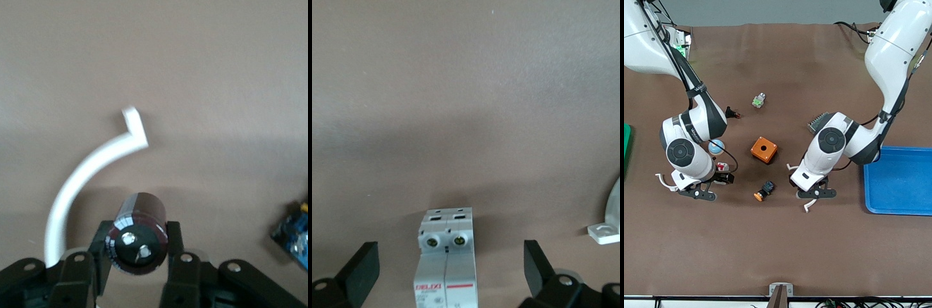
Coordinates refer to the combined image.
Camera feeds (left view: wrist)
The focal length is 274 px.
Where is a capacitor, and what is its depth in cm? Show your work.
Pixel: (138, 231)
Edge pixels: (114, 221), (167, 247)
Span in pixels = √((167 − 114)² + (247 − 221)²) = 59 px
True span ≈ 2.8 cm
Distance = focal length × true span / span in pixels = 274 × 2.8 / 59 = 13.0 cm
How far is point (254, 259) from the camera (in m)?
0.226
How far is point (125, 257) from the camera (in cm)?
13.2
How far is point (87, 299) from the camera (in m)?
0.086
